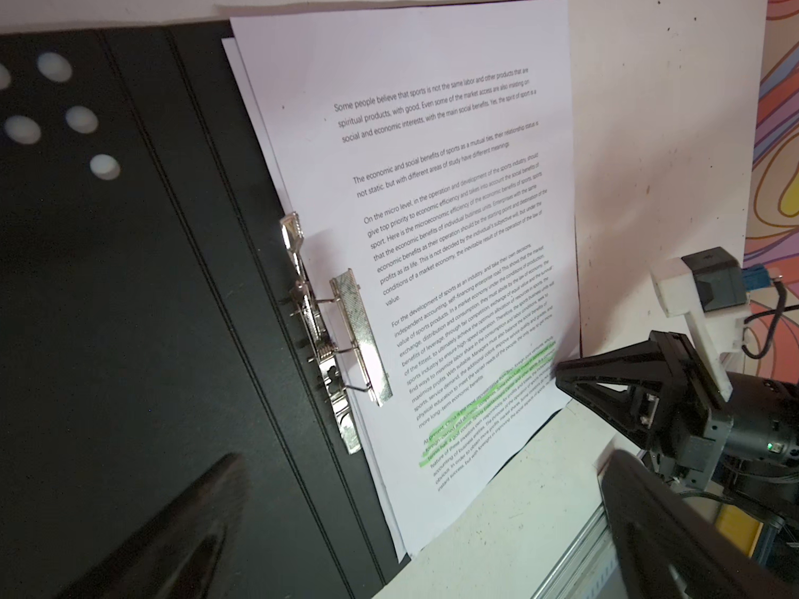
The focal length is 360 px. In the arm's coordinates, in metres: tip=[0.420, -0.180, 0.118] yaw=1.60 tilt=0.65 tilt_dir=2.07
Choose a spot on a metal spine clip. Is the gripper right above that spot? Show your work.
Metal spine clip: pixel (326, 351)
Spot straight below the gripper: (298, 351)
Gap right in the picture ≈ 0.013 m
Gap up in the picture ≈ -0.002 m
Picture right, in the arm's axes = (cos(yaw), sin(yaw)) = (cos(1.60), sin(1.60)) = (-0.029, 1.000)
Picture up, in the arm's axes = (-sin(yaw), cos(yaw)) = (-1.000, -0.029)
Move = gap right · picture right + gap up · picture up = 0.013 · (-0.029, 1.000) + (-0.002) · (-1.000, -0.029) = (0.002, 0.013) m
Goal = tip + move = (0.420, -0.180) + (0.002, 0.013) = (0.422, -0.167) m
Distance to move = √(0.002² + 0.013²) = 0.013 m
Lined up (within 0.02 m)? 0.013 < 0.02, so yes
